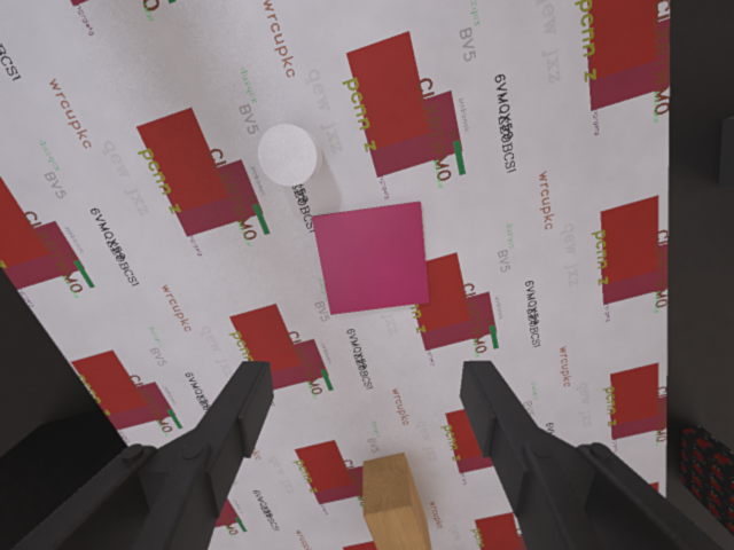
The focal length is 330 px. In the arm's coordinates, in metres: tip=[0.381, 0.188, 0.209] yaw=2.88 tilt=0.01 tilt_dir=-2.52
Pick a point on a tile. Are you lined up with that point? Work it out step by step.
Tile: pixel (373, 257)
Spot straight below the gripper: (365, 255)
Error right in the image: about 0.007 m
Error up in the image: about -0.001 m
Image right, in the arm's axes = (cos(yaw), sin(yaw)) = (cos(2.88), sin(2.88)) = (-0.966, 0.259)
Image up, in the arm's axes = (-sin(yaw), cos(yaw)) = (-0.259, -0.966)
Move = error right * image right + error up * image up = 0.007 * (-0.966, 0.259) + (-0.001) * (-0.259, -0.966) = (-0.007, 0.003) m
New position = tip + move = (0.381, 0.188) + (-0.007, 0.003) = (0.374, 0.191) m
Distance to move = sqrt((-0.007)^2 + 0.003^2) = 0.008 m
Lined up (within 0.02 m)? 0.008 < 0.02, so yes
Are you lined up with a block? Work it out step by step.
Block: pixel (393, 505)
Spot straight below the gripper: (365, 255)
Error right in the image: about 0.027 m
Error up in the image: about -0.237 m
Image right, in the arm's axes = (cos(yaw), sin(yaw)) = (cos(2.88), sin(2.88)) = (-0.966, 0.259)
Image up, in the arm's axes = (-sin(yaw), cos(yaw)) = (-0.259, -0.966)
Move = error right * image right + error up * image up = 0.027 * (-0.966, 0.259) + (-0.237) * (-0.259, -0.966) = (0.035, 0.236) m
New position = tip + move = (0.381, 0.188) + (0.035, 0.236) = (0.416, 0.424) m
Distance to move = sqrt(0.035^2 + 0.236^2) = 0.239 m
Lined up (within 0.02 m)? 0.239 >= 0.02, so no
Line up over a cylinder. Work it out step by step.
Cylinder: pixel (289, 155)
Spot straight below the gripper: (365, 255)
Error right in the image: about -0.054 m
Error up in the image: about 0.083 m
Image right, in the arm's axes = (cos(yaw), sin(yaw)) = (cos(2.88), sin(2.88)) = (-0.966, 0.259)
Image up, in the arm's axes = (-sin(yaw), cos(yaw)) = (-0.259, -0.966)
Move = error right * image right + error up * image up = -0.054 * (-0.966, 0.259) + 0.083 * (-0.259, -0.966) = (0.031, -0.094) m
New position = tip + move = (0.381, 0.188) + (0.031, -0.094) = (0.412, 0.094) m
Distance to move = sqrt(0.031^2 + (-0.094)^2) = 0.099 m
Already lined up (within 0.02 m)? 0.099 >= 0.02, so no
